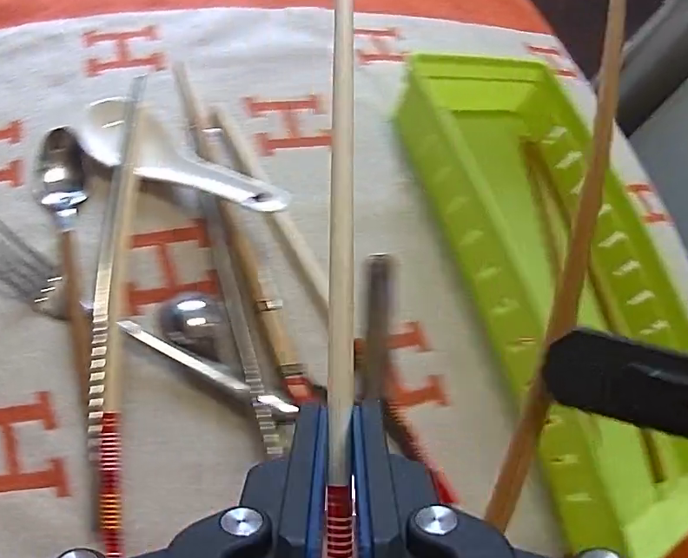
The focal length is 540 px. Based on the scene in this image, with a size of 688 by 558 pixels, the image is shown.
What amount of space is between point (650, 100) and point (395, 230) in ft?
2.33

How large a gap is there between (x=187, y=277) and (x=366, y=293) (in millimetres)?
87

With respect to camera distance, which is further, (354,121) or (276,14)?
(276,14)

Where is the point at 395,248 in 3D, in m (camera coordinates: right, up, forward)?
(0.027, 0.016, 0.280)

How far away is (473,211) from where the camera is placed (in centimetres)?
26.5

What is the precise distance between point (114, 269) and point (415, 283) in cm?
14.9

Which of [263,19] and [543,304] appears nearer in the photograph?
[543,304]

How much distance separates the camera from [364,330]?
0.820ft

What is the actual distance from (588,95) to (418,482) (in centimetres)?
43.2

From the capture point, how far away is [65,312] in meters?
0.21

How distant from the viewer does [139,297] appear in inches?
8.97

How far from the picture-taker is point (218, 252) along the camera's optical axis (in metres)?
0.24

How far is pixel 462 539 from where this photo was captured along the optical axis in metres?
0.07

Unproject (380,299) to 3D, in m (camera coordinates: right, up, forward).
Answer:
(0.017, -0.010, 0.251)

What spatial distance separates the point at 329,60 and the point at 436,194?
11.8 centimetres

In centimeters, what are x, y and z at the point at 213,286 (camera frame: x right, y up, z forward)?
(-6.0, -0.4, 24.0)

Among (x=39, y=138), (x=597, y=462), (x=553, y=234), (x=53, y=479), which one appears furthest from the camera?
(x=553, y=234)

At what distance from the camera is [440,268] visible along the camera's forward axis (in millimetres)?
285

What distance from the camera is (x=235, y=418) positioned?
0.716 ft

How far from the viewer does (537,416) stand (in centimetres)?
13.1

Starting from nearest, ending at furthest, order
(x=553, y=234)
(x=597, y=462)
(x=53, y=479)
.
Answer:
1. (x=53, y=479)
2. (x=597, y=462)
3. (x=553, y=234)

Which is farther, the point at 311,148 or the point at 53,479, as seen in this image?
the point at 311,148

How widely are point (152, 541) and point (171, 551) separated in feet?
0.46
